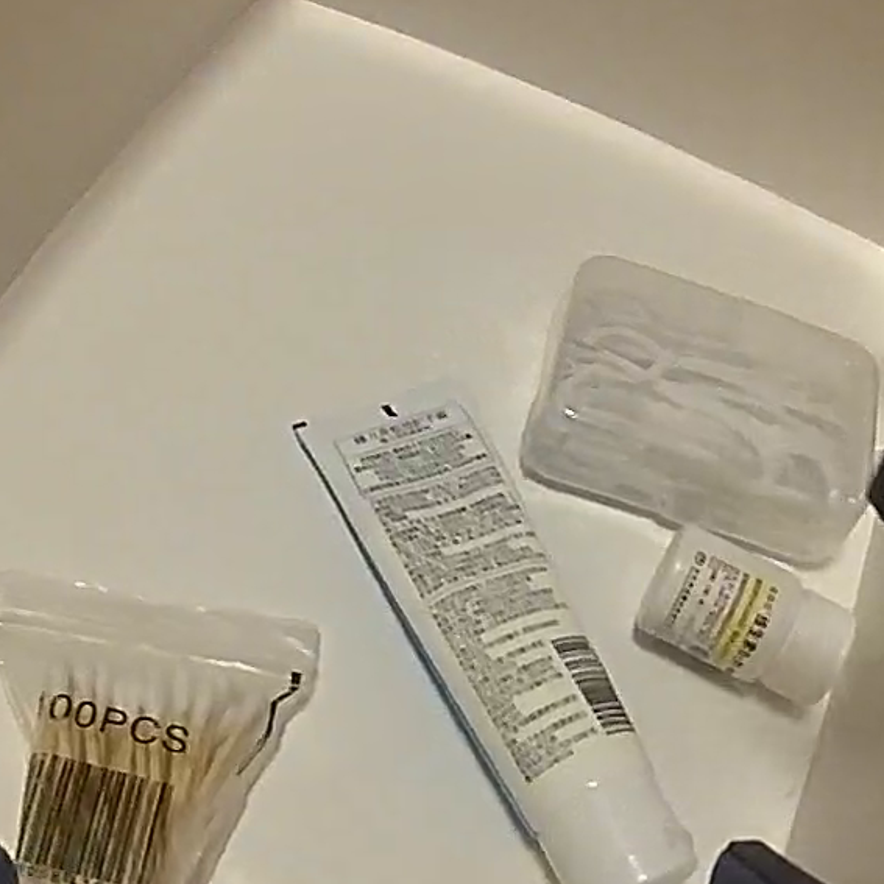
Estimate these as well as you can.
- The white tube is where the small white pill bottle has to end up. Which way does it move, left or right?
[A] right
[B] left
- B
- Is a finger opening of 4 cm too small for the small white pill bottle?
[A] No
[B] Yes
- A
